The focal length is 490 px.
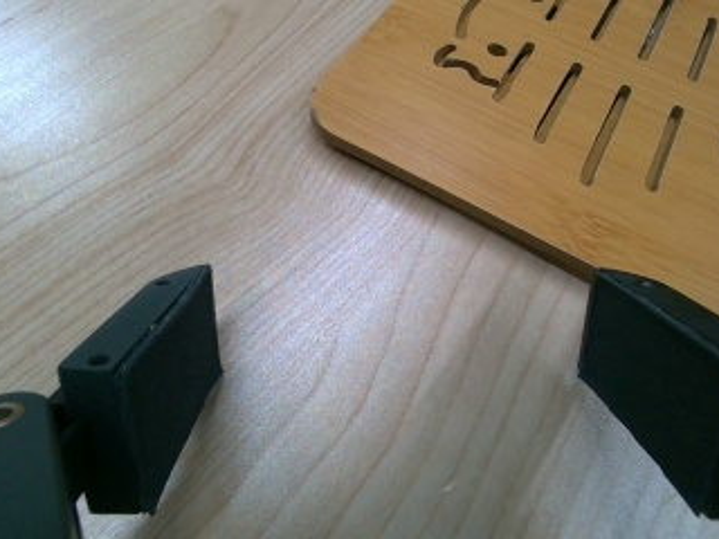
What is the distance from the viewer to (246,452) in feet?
0.314

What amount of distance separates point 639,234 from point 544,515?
0.219 feet

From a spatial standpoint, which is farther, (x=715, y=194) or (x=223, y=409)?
(x=715, y=194)

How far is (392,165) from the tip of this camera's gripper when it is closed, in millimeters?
34

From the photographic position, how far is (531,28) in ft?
0.482

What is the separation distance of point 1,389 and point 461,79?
0.132 metres

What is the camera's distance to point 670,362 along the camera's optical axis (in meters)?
0.071

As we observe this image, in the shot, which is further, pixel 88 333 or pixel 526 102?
pixel 526 102

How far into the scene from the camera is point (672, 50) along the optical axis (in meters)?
0.147

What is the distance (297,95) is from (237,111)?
0.058ft

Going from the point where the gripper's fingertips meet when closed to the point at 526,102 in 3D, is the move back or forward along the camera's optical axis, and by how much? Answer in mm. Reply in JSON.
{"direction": "forward", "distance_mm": 19}

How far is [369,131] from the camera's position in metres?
0.124

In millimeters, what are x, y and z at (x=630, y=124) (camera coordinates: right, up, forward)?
(73, 39, 131)

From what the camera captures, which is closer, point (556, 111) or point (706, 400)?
point (706, 400)

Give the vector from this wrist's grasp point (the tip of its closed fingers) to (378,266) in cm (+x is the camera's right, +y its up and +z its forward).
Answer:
(-0.5, 0.8, 0.2)

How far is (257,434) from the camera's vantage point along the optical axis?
0.097 m

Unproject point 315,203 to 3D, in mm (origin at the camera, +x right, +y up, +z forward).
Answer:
(-11, 17, 122)

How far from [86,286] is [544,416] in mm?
104

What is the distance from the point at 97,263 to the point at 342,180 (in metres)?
0.062

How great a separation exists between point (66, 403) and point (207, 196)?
0.228 ft

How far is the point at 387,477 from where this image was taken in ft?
0.313

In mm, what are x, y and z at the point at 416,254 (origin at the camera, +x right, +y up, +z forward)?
(14, 4, 118)

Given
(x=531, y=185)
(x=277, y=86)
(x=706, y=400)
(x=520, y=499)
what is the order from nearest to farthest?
(x=706, y=400)
(x=520, y=499)
(x=531, y=185)
(x=277, y=86)

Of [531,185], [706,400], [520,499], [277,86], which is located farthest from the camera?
[277,86]

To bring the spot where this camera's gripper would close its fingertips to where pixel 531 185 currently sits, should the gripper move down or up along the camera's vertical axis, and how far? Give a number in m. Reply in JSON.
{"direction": "up", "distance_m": 0.028}

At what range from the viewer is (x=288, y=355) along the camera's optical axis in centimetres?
10.5

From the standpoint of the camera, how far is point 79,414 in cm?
6.2
